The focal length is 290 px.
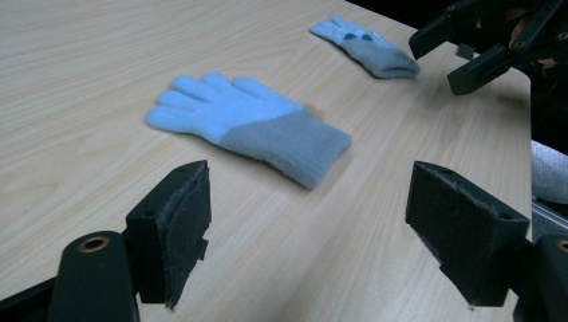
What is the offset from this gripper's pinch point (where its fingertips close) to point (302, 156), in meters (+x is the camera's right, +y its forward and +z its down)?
(0.001, 0.059, -0.010)

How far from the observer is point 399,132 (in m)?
0.24

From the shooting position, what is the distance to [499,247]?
6.7cm

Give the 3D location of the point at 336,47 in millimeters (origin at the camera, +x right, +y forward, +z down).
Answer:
(59, 327, -128)

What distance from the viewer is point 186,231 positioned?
0.08 m

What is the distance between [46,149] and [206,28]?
0.653ft

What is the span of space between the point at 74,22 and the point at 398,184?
0.31 meters

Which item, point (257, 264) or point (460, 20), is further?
point (460, 20)

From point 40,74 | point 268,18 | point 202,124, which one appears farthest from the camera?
point 268,18

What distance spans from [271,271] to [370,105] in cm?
17.6

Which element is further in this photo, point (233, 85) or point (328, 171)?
point (233, 85)

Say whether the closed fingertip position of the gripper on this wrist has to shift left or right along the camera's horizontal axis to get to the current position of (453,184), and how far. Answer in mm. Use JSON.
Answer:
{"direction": "right", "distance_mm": 37}

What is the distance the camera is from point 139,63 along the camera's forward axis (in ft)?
0.78

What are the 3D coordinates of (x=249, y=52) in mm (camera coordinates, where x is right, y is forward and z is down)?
(-34, 284, -106)

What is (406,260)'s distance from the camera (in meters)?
0.16

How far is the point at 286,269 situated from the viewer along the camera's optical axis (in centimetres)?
14.2

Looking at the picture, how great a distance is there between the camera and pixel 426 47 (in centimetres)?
27.8

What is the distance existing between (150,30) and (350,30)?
21.8 centimetres

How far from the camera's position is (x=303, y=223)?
0.529ft

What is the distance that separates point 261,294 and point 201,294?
0.03m

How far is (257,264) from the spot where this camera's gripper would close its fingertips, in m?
0.06

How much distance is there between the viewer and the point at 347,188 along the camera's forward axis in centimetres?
18.5

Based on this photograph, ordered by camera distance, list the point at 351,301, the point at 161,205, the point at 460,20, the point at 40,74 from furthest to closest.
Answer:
the point at 460,20 > the point at 40,74 > the point at 351,301 > the point at 161,205

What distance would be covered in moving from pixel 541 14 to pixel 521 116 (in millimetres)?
119

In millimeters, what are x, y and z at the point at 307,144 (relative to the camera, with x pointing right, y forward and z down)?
(14, 181, -11)

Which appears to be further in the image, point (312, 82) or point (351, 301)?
point (312, 82)

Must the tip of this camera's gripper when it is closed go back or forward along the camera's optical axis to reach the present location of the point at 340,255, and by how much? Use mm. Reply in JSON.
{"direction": "forward", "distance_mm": 38}
